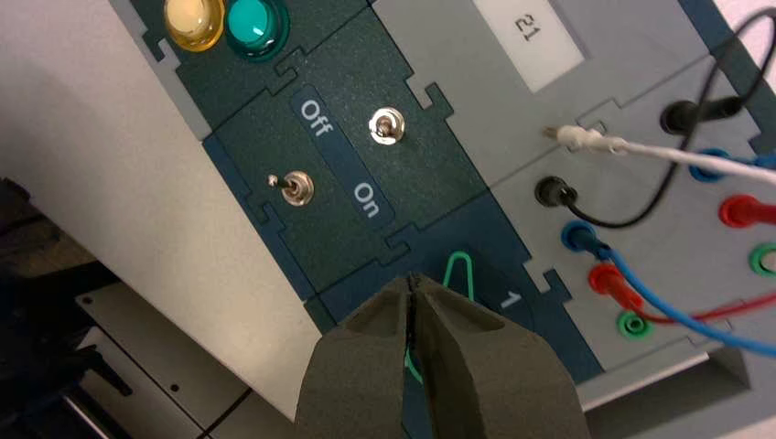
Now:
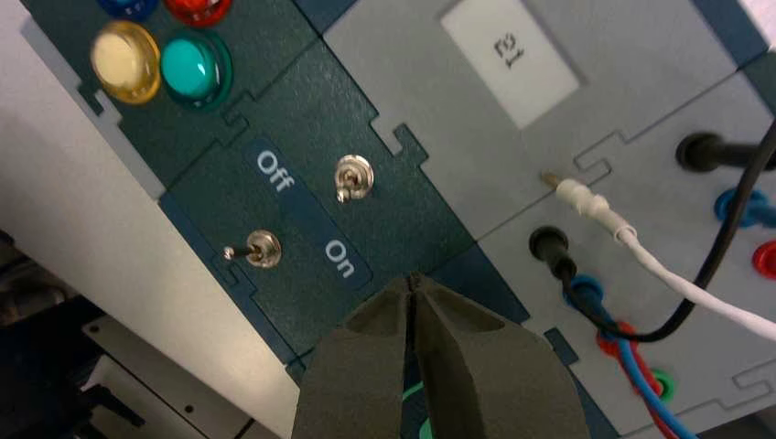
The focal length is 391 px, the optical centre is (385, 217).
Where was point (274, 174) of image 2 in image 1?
[315, 120]
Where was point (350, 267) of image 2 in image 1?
[375, 208]
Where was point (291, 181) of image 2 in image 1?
[330, 127]
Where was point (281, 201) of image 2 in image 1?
[319, 145]
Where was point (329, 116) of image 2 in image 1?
[370, 72]
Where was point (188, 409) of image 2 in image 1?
[174, 388]
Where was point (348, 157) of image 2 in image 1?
[383, 109]
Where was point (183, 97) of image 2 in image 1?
[241, 47]
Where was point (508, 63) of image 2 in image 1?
[526, 37]
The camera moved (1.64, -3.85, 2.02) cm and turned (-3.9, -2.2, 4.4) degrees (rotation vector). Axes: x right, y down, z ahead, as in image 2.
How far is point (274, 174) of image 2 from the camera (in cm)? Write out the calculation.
In image 1: (315, 120)
Lens distortion: small
Without the rotation = (315, 120) rotated by (3.9, 2.2, -4.4) degrees = (321, 97)
Parallax in y = 97 - 174 = -77 px
Pixels from centre = 97 - 217 = -120 px
Depth = (focal length * move down - pixels from centre * move ahead) / parallax = (391 * (-3.85) - (-120) * 2.02) / (-77) = (-1505.35 - (-242.4)) / (-77) = -1262.95 / (-77) = 16.4 cm
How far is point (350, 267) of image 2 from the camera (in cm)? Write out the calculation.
In image 1: (375, 208)
Lens distortion: small
Without the rotation = (375, 208) rotated by (3.9, 2.2, -4.4) degrees = (388, 182)
Parallax in y = 182 - 267 = -85 px
Pixels from centre = 182 - 217 = -35 px
Depth = (focal length * move down - pixels from centre * move ahead) / parallax = (391 * (-3.85) - (-35) * 2.02) / (-85) = (-1505.35 - (-70.7)) / (-85) = -1434.65 / (-85) = 16.9 cm
